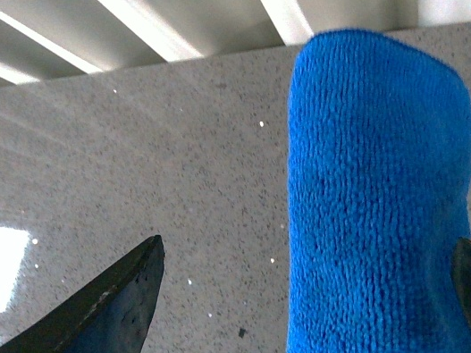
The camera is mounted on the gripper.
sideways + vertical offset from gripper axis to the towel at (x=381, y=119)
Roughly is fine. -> Right 3 cm / up 3 cm.
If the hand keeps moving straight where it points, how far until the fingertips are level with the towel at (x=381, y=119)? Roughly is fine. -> 3 cm.
